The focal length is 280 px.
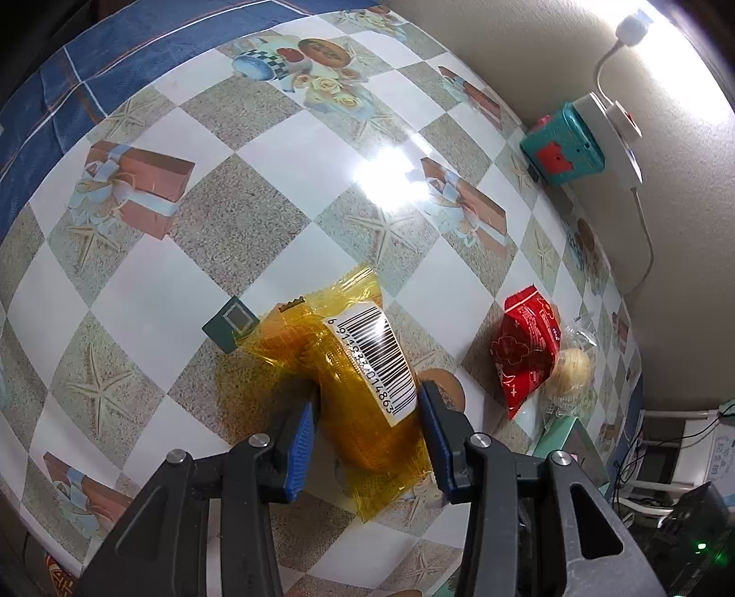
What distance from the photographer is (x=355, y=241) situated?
16.2 centimetres

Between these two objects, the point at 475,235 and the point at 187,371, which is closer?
the point at 187,371

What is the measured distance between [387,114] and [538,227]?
0.188 m

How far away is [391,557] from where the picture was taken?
0.153 m

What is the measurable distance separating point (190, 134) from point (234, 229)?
0.078m

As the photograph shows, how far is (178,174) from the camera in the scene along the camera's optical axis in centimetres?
12.1

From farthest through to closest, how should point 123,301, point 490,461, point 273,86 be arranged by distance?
point 273,86 > point 123,301 > point 490,461

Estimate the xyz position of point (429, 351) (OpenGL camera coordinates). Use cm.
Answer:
(4.1, -2.3, -17.7)

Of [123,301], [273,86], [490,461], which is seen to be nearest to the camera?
[490,461]

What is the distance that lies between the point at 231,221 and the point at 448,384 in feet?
0.550

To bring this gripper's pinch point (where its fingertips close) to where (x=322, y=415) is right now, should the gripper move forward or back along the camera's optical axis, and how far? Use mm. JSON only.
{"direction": "back", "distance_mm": 18}

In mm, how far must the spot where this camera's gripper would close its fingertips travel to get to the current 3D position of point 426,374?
58

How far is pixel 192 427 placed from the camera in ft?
0.385

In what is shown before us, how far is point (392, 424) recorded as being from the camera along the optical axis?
0.345 ft

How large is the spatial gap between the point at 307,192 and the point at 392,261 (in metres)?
0.066

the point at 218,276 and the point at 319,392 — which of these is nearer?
the point at 319,392

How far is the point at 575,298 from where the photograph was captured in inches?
10.54

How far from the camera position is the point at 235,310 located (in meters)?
0.132

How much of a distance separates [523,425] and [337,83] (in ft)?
1.083

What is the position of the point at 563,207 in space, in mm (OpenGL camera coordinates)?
(258, 141, -283)

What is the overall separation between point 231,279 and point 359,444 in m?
0.100

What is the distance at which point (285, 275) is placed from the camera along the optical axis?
0.473 ft

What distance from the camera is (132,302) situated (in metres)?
0.109

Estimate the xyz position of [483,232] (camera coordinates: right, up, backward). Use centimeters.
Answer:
(9.5, 6.7, -20.7)

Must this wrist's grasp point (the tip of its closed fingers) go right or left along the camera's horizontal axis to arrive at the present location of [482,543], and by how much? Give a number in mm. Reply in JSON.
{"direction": "right", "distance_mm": 24}

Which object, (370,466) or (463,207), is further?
(463,207)

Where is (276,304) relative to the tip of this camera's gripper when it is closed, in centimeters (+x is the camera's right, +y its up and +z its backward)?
(-4.6, 4.1, -1.1)
